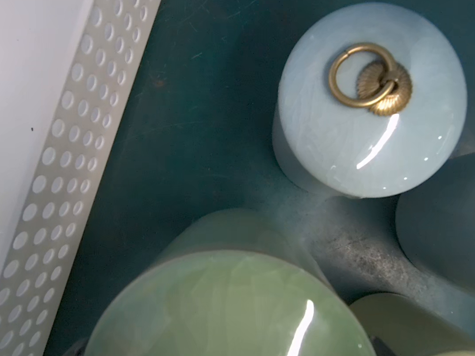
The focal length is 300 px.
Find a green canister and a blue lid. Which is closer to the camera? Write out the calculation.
Green canister: at (229, 337), depth ≈ 6.6 cm
Blue lid: at (335, 144), depth ≈ 12.5 cm
Comparison: 6.6 < 12.5
Closer: green canister
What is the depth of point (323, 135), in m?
0.126
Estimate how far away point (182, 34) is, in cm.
22.3
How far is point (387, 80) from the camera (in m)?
0.114
